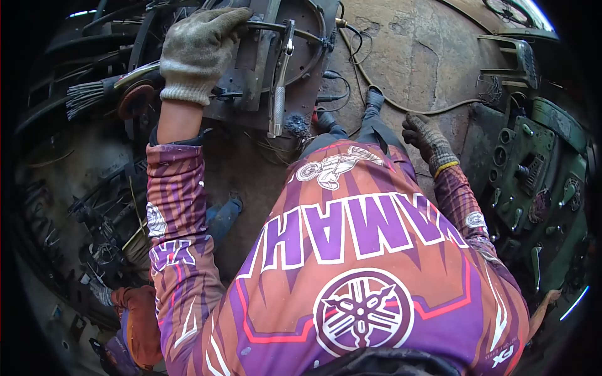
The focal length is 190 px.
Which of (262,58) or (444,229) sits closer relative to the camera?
(444,229)

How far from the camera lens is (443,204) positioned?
326 millimetres

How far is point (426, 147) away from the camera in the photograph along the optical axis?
0.364m

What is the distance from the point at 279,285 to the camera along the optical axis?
0.558ft

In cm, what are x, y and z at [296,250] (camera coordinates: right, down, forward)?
(-0.9, 6.0, 19.8)

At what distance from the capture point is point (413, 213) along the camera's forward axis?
0.652 feet

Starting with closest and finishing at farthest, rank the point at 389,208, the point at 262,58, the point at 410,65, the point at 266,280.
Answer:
the point at 266,280, the point at 389,208, the point at 262,58, the point at 410,65

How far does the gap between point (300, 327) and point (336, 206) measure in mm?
142

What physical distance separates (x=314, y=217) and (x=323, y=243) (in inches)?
1.43

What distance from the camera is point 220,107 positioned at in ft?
1.163

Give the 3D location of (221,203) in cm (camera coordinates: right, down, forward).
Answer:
(-67.5, 7.9, 144.9)

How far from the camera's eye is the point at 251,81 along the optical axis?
27.8 centimetres

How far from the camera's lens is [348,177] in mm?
245

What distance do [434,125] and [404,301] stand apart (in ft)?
1.363

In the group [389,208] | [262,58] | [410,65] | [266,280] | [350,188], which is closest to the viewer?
[266,280]

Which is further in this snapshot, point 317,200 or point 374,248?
point 317,200

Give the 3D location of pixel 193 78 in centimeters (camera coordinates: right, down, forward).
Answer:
(-12.6, -13.1, 16.3)

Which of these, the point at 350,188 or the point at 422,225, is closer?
the point at 422,225

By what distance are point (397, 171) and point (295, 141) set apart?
1063 mm

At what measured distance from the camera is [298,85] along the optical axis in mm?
313

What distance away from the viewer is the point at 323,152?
31.1 cm

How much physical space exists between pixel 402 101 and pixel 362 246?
117.3 centimetres

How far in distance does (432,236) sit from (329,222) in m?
0.120
